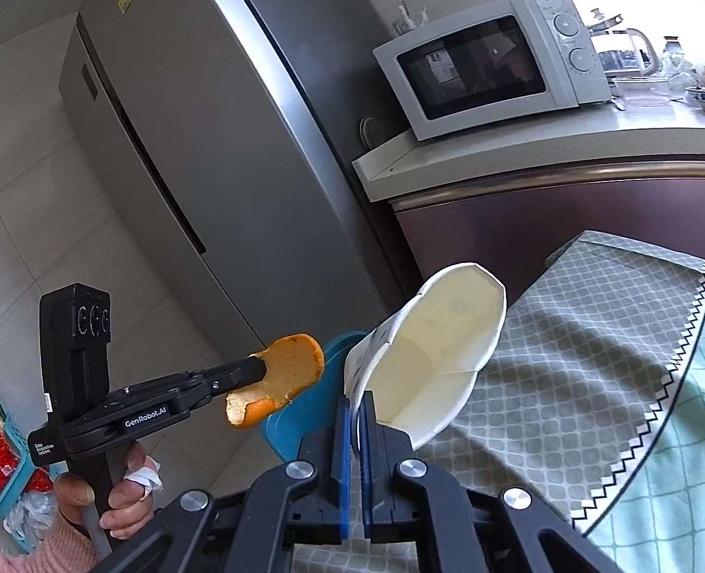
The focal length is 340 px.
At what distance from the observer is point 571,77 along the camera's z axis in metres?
0.443

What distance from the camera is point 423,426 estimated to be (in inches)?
5.34

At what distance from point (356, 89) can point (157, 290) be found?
1.029m

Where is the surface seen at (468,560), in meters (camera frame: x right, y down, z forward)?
(0.022, 0.049, 0.043)

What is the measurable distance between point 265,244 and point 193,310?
0.664 metres

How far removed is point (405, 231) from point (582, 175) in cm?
34.2

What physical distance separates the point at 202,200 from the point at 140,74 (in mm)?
375

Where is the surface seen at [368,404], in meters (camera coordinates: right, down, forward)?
(0.006, 0.042, 0.113)

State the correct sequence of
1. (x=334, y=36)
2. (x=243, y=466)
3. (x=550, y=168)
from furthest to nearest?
1. (x=243, y=466)
2. (x=334, y=36)
3. (x=550, y=168)

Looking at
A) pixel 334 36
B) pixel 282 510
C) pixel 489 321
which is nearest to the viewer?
pixel 282 510

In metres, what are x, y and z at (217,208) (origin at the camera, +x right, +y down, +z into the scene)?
(-0.309, -0.186, 0.721)

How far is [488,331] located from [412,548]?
0.127m

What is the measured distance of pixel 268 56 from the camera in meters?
0.475

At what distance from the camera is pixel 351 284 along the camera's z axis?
0.661 m

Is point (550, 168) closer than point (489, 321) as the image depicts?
No

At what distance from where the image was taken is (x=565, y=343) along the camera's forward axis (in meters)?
0.211

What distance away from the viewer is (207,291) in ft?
3.337

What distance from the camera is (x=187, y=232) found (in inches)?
34.23

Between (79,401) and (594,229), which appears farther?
(594,229)

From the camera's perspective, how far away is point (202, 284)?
1.004 m

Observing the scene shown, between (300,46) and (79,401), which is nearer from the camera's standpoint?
(79,401)

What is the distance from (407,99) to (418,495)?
0.755 meters

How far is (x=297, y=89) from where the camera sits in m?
0.532
